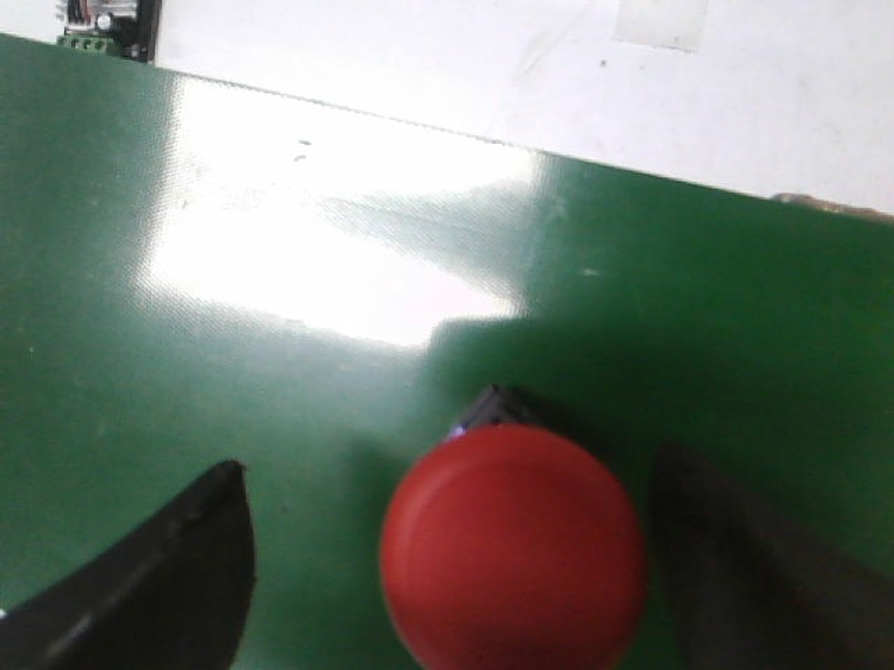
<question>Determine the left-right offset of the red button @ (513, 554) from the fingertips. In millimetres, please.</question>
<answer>8 millimetres to the right.</answer>
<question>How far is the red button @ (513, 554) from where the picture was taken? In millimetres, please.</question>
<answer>96 millimetres.</answer>
